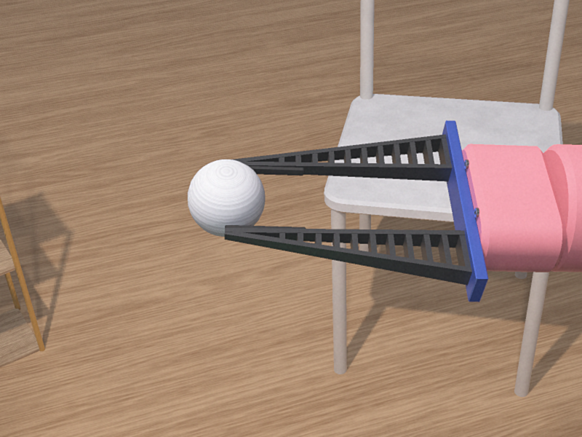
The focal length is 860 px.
[request] is the ball over 1.8 cm wide
[reply] Yes
